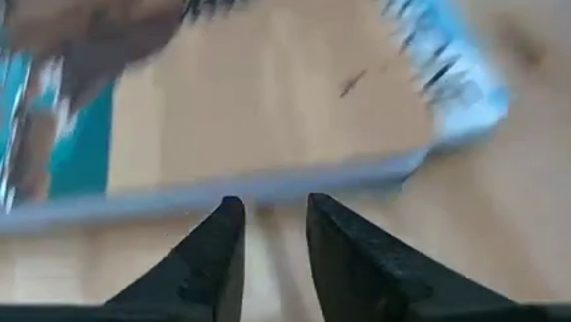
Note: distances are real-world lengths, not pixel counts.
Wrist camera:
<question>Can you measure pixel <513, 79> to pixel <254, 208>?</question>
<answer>About 5.3 inches.</answer>
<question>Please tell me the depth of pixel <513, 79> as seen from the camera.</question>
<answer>The depth is 8.2 inches.</answer>
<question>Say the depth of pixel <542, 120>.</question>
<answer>7.8 inches.</answer>
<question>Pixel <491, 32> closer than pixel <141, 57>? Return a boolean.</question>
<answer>false</answer>
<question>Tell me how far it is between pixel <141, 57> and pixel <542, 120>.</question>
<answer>Straight line: 6.8 inches.</answer>
